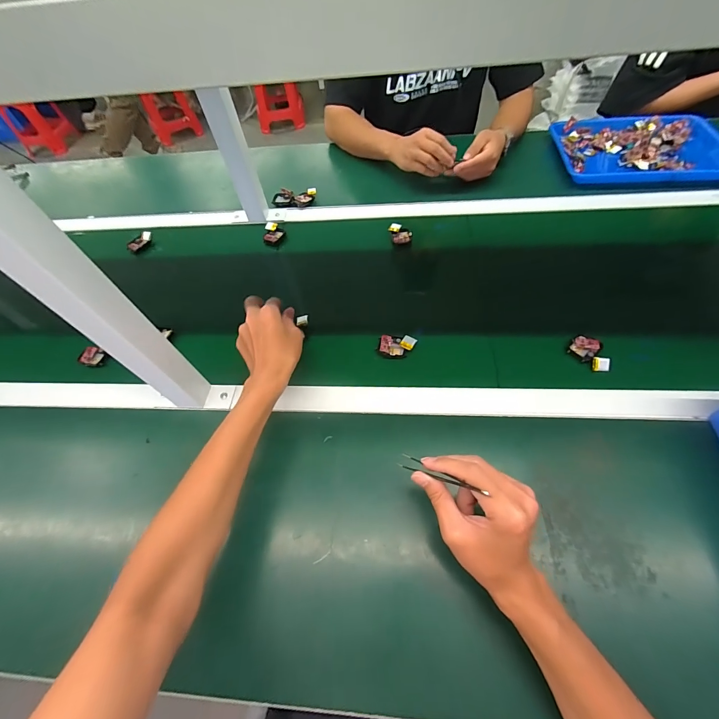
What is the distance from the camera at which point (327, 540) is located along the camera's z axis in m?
0.385

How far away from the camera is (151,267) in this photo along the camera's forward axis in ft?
2.346

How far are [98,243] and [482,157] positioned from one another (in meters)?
0.796

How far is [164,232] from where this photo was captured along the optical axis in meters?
0.717

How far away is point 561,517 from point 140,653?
410mm

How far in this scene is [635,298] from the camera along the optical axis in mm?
1195

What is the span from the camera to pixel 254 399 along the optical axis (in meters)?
0.377

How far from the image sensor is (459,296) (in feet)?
4.783

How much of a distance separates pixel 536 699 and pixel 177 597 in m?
0.326

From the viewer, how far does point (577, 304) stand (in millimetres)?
1315

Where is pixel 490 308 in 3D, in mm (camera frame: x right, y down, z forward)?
(578, -226, 1474)

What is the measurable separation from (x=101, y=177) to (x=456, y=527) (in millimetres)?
1271

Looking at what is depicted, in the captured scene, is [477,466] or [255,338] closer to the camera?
[477,466]

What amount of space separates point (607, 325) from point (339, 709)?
1.439 m

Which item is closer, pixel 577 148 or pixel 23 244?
pixel 23 244

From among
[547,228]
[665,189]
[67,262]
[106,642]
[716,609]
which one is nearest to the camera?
[106,642]

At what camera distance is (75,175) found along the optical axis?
930 millimetres

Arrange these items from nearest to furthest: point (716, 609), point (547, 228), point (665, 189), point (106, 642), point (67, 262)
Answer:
point (106, 642), point (67, 262), point (716, 609), point (665, 189), point (547, 228)

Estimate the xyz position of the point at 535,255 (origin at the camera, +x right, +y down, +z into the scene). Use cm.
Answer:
(69.5, -40.9, 131.5)

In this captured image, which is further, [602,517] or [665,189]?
[665,189]

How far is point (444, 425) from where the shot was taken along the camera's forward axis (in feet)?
1.470

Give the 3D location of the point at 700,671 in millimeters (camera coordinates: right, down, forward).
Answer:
(315, 288, 308)

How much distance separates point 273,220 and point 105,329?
467 mm
